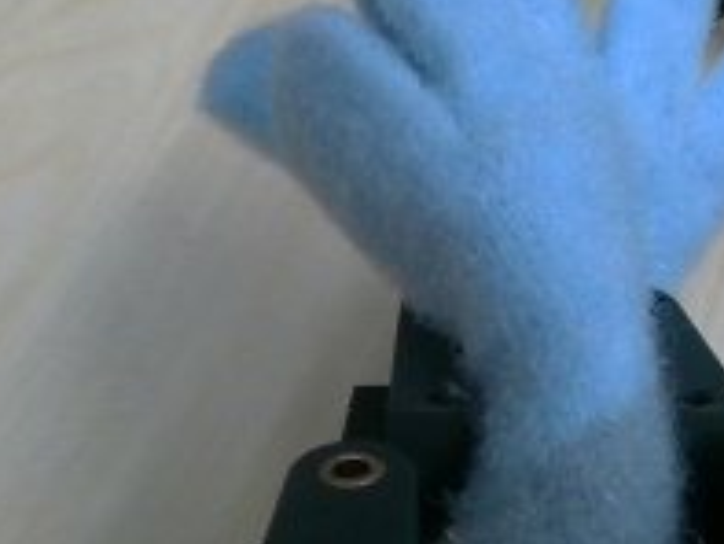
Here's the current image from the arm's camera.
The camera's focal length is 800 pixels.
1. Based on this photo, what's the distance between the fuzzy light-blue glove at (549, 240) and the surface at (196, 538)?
9.6 centimetres
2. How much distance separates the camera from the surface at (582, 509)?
7.6 centimetres
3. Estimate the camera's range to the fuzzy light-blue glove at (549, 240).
9.0 centimetres
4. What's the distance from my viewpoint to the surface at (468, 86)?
10.7 centimetres
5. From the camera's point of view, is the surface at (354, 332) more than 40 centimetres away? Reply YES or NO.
NO
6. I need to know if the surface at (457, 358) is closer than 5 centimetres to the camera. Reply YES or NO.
NO
